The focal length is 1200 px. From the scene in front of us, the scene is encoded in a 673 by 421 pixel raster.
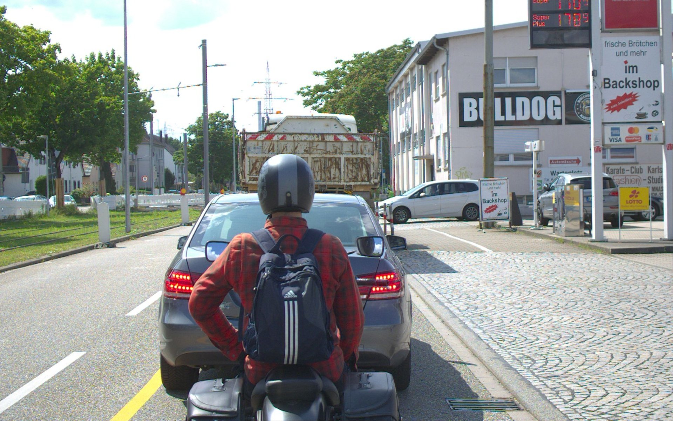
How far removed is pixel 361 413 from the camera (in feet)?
15.6

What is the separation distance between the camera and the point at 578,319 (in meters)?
13.1

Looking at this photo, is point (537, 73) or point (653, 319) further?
point (537, 73)

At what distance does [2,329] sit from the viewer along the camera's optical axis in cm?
1317

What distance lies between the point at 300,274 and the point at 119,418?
11.5ft

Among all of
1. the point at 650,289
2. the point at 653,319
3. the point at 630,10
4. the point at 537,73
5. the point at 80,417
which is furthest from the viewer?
the point at 537,73

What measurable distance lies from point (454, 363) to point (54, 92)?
5457 cm

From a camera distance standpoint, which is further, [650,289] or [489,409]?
[650,289]

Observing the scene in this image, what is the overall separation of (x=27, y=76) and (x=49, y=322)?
4715 centimetres

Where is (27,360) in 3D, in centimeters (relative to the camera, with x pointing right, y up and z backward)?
(-274, -137, -1071)

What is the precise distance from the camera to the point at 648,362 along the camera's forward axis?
9903mm

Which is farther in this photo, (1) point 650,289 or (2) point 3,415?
(1) point 650,289

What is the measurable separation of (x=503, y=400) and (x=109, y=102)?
67439mm

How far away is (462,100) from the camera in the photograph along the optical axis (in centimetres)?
4955

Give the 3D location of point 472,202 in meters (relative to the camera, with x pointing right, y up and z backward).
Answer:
(5.33, 0.13, -46.43)

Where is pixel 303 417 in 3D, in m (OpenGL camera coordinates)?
(-0.12, -0.79, -4.51)

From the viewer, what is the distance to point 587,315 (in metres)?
13.5

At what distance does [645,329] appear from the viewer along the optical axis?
12.0 m

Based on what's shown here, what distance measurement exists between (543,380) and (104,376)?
3.50m

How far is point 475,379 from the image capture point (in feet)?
31.6

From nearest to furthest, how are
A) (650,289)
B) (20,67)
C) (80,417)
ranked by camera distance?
1. (80,417)
2. (650,289)
3. (20,67)

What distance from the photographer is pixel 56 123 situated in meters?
73.3

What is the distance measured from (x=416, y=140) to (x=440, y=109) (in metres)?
13.1
